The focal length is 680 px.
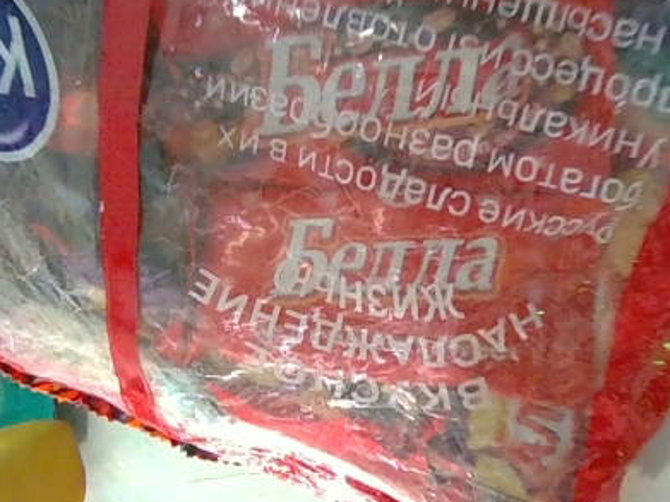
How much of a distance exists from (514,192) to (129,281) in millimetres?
71

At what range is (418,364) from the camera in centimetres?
12.0

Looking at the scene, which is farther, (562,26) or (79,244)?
(79,244)

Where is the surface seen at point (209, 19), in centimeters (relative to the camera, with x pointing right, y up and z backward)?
(-1.9, 3.5, -10.2)

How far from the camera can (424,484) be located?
0.435 feet

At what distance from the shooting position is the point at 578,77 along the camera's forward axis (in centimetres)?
9.4

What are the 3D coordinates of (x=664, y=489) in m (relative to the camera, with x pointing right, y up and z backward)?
(0.078, -0.057, -0.157)

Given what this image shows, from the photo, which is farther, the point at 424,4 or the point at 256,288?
the point at 256,288

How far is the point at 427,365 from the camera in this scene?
119 mm

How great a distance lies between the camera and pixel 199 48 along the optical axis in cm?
10.4

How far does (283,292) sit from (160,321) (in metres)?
0.026

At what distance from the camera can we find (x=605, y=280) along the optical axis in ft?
0.354

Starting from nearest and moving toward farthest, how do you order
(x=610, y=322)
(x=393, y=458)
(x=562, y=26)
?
(x=562, y=26) < (x=610, y=322) < (x=393, y=458)

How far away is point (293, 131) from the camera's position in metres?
0.108

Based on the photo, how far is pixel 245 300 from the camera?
0.122m

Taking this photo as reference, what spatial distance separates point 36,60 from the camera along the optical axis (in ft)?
0.371

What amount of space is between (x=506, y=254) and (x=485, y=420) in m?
0.033

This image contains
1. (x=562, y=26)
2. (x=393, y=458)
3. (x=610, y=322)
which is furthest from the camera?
(x=393, y=458)

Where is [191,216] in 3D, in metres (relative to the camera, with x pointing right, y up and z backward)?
(-0.024, 0.006, -0.117)

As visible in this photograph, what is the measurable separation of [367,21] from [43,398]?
20.3 centimetres

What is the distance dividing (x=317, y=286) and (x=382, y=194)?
0.070 ft

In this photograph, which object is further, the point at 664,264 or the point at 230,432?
the point at 230,432

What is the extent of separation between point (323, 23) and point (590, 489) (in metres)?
0.098
